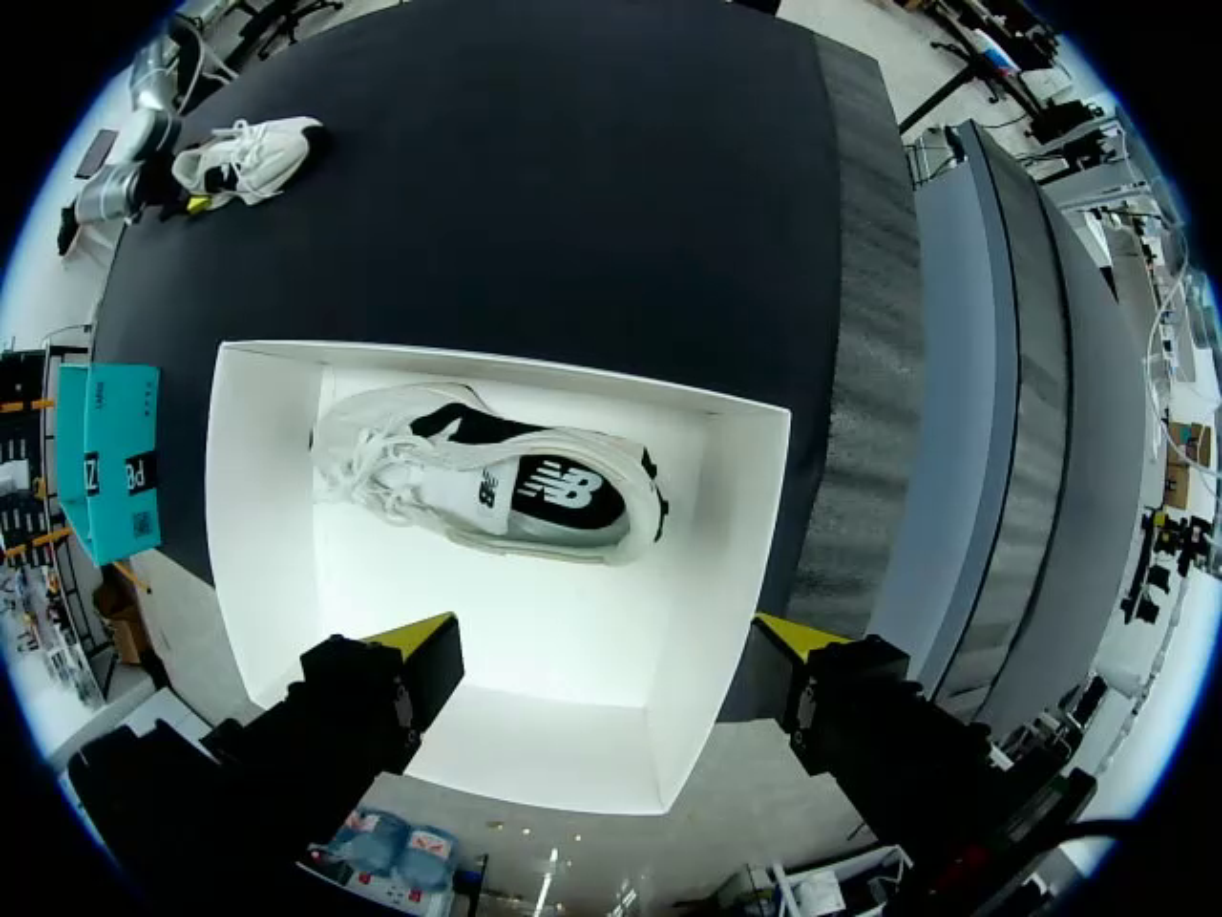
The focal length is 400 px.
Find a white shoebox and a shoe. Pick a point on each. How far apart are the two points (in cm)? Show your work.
White shoebox: at (583, 707), depth ≈ 35.1 cm
Shoe: at (426, 457), depth ≈ 24.3 cm
Difference in the image plane ≈ 26.2 cm
Depth difference = 35.1 − 24.3 = 10.8 cm
Straight-line distance = √(difference in the image plane² + depth difference²) = √(26.2² + 10.8²) = 28.3 cm
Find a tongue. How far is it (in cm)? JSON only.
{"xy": [478, 497], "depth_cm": 24.6}
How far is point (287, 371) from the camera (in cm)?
26.1
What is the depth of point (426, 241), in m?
0.30
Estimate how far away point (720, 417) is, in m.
0.30
